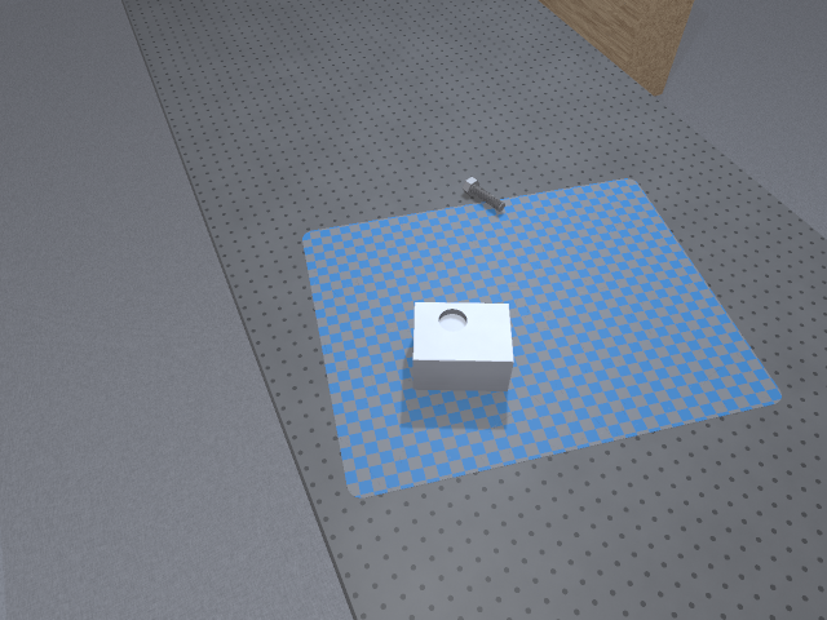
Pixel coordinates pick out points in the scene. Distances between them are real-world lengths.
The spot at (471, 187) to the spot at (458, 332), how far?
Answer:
8.2 inches
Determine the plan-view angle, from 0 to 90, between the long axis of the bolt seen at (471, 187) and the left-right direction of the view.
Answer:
47°
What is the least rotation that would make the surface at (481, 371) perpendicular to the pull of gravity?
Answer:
90°
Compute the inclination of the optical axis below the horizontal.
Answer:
52°
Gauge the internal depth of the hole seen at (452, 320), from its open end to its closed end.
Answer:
0.3 inches
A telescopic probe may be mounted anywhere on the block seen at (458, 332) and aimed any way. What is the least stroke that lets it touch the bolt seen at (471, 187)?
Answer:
5.8 inches
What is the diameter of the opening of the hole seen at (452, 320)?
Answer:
0.9 inches
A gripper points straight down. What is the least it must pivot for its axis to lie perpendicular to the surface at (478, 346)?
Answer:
0°
